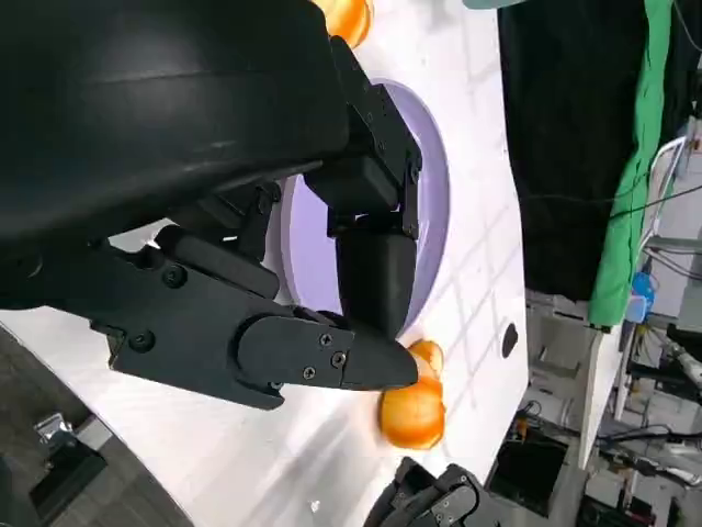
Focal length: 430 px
the plate z-depth - 0.392 m
the spot at pixel (412,484) depth estimate - 0.308 m
